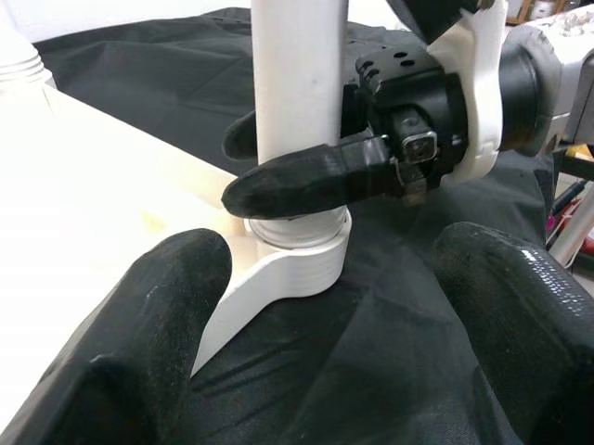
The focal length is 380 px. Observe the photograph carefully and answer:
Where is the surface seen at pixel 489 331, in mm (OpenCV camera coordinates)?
(38, 22, 75)

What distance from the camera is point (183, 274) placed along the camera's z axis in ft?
0.241

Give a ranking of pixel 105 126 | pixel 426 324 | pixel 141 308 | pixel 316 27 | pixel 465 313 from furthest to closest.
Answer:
pixel 105 126, pixel 426 324, pixel 316 27, pixel 465 313, pixel 141 308

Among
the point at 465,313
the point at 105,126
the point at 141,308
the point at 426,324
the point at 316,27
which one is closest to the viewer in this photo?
the point at 141,308

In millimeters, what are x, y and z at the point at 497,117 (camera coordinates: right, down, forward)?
(74, -39, 139)

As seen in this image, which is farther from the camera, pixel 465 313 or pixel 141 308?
pixel 465 313

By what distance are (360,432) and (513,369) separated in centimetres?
8.8

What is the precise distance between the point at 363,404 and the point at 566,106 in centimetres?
14.7

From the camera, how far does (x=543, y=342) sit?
61mm

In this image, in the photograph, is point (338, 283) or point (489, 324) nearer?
point (489, 324)

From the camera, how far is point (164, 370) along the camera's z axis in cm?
6.3

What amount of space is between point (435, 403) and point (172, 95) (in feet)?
1.094

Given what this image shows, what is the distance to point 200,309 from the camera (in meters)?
0.079

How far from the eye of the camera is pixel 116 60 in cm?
40.8

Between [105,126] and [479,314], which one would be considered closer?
[479,314]

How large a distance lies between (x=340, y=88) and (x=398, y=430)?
0.433 feet

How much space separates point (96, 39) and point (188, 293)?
1.652 ft

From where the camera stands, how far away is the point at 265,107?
0.150 meters

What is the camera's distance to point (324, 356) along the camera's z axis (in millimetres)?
163

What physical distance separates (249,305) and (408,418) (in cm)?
7.8

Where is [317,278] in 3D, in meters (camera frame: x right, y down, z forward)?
(0.009, 0.027, 0.181)

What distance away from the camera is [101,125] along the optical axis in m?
0.255

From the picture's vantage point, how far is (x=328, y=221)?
0.166m
